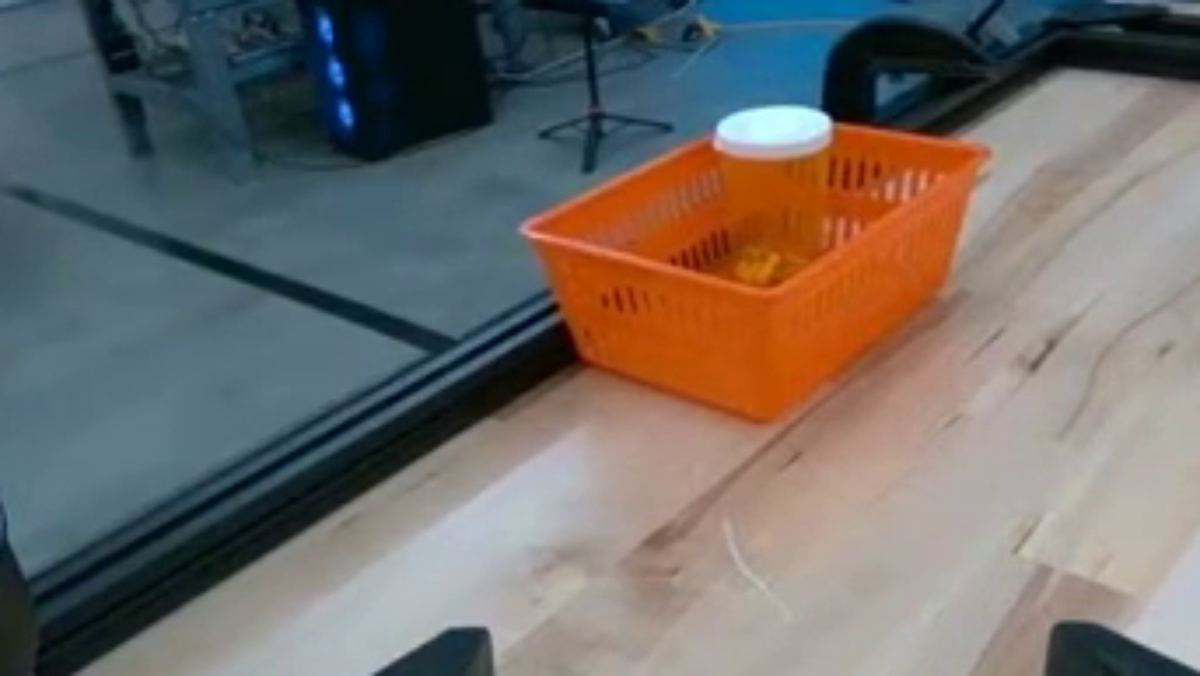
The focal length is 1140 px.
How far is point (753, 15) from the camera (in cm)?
397.8
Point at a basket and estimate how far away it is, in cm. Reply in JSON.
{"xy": [732, 345], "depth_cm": 37.3}
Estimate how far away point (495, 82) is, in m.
3.60
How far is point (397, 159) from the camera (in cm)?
317.6
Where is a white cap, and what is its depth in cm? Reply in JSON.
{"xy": [774, 134], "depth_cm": 42.7}
